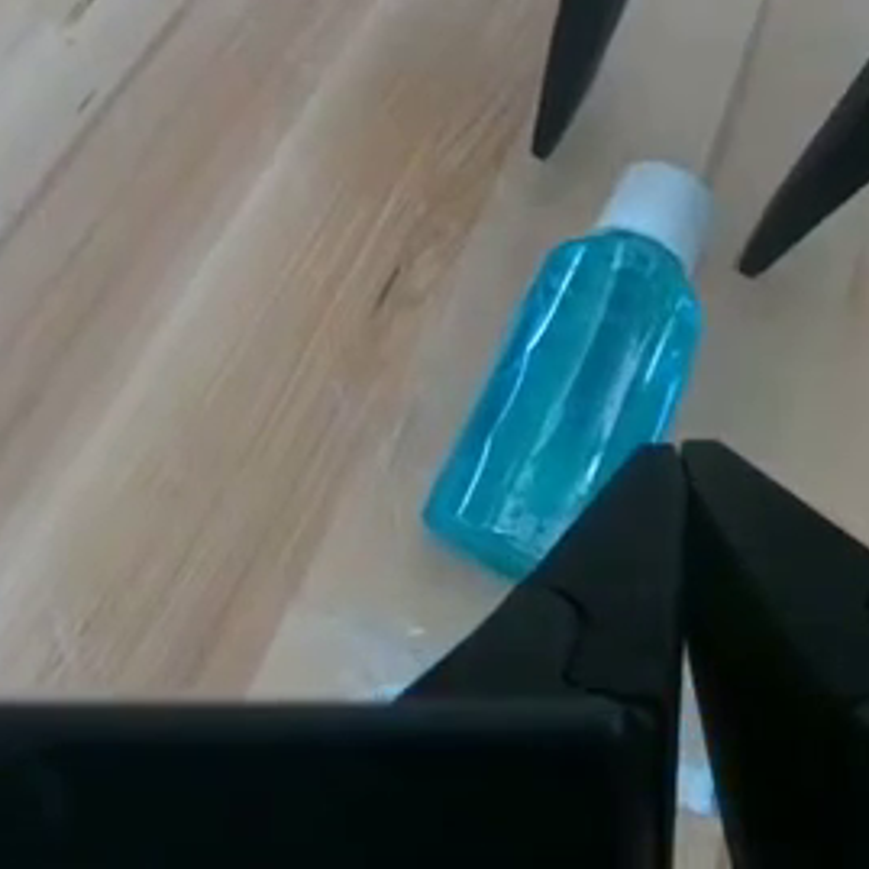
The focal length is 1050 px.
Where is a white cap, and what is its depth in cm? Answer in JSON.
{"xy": [660, 205], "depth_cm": 22.1}
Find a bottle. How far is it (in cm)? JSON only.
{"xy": [573, 405], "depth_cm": 19.2}
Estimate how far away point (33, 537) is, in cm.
17.2
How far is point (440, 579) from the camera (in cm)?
19.1
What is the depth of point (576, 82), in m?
0.213
